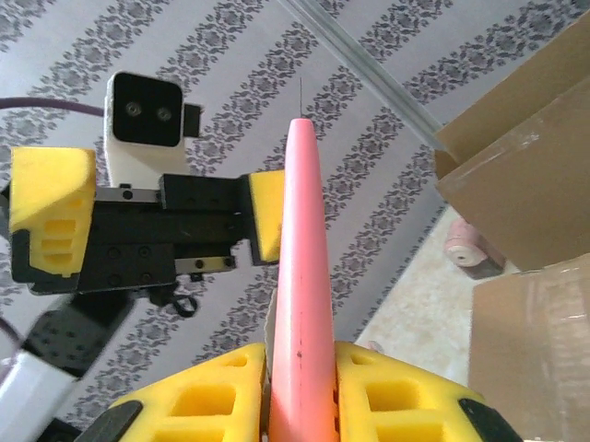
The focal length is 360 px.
[request] How far apart, point to point, are pixel 547,87 and pixel 91,82? I need it in cm.
[reply] I'd say 72.9 cm.
[request] What depth would a depth sensor at the camera report for pixel 521,403? I need it in cm.
[reply] Roughly 24.5 cm from the viewpoint.
[request] Pixel 541,211 — depth? I need it in cm.
[reply] 36.7 cm.
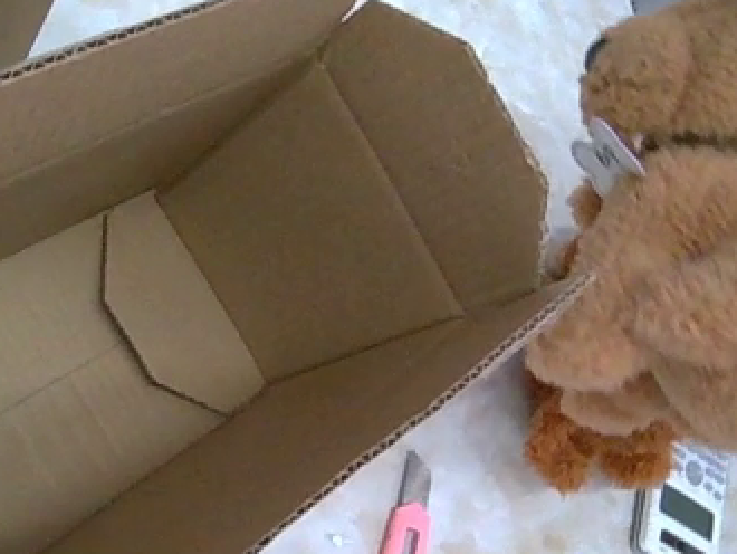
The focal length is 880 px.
[request] How far apart, point to point, are pixel 483,423 and pixel 454,461? I need it in cm.
[reply] I'd say 3.8 cm.
[request] What depth would a depth sensor at the camera report for pixel 195,253? I need it in cm.
[reply] Roughly 47.8 cm from the viewpoint.
[request] Pixel 280,7 — depth? I need it in cm.
[reply] 29.2 cm.
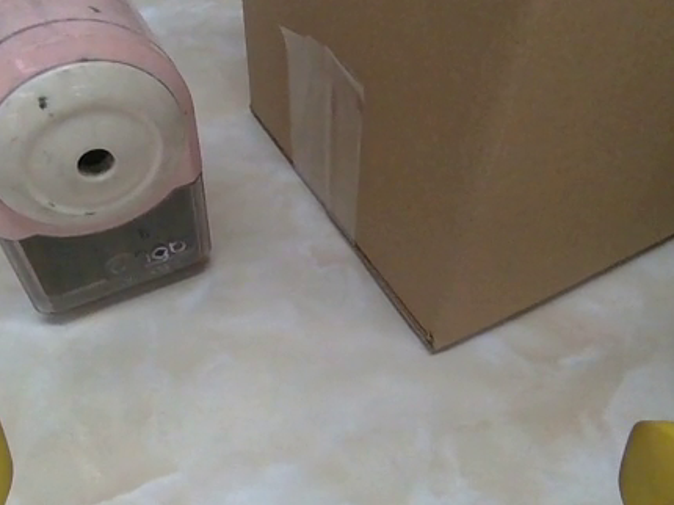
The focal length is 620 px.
[request] How far apart, point to point, are pixel 257,231 and pixel 535,447? I need it in cm.
[reply] I'd say 11.0 cm.
[request] What depth would a depth sensor at the camera report for pixel 77,381? I need it in cm.
[reply] Roughly 17.4 cm from the viewpoint.
[request] Pixel 535,447 — depth? I need it in cm.
[reply] 17.0 cm.
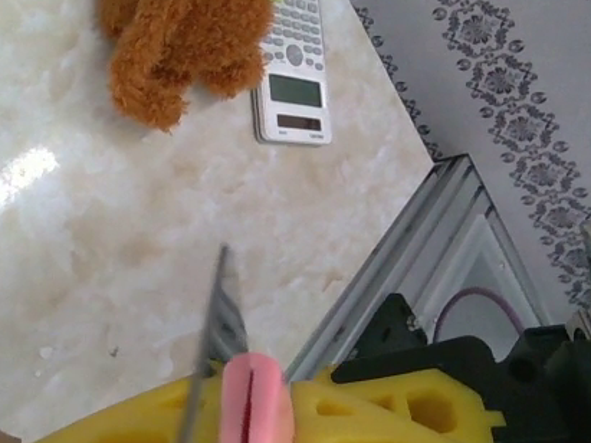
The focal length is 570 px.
[request] How far apart, point to point, are pixel 391,366 and pixel 571,397? I need it in cm.
[reply] I'd say 4.0 cm.
[request] What depth would a depth sensor at the camera report for pixel 38,229? I need it in cm.
[reply] Roughly 32.4 cm from the viewpoint.
[request] Pixel 571,397 — depth? I need it in cm.
[reply] 13.4 cm.
